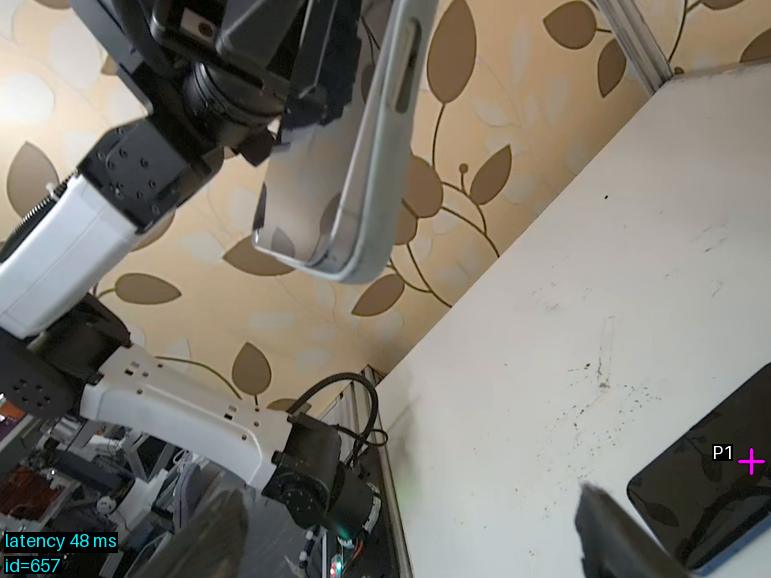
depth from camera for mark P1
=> ~0.27 meters
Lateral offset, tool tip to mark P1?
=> 0.23 meters to the right
